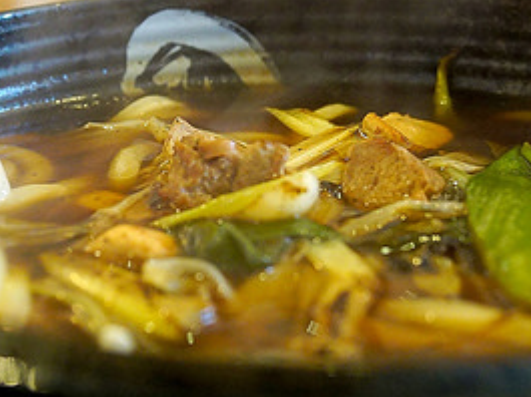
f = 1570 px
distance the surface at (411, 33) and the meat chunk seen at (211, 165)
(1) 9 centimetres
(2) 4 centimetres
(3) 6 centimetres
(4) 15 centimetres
(1) 9 centimetres
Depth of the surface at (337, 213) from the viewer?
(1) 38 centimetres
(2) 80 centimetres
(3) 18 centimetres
(1) 38 centimetres
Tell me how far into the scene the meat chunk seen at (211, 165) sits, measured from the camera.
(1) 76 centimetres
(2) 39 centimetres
(2) 39 centimetres
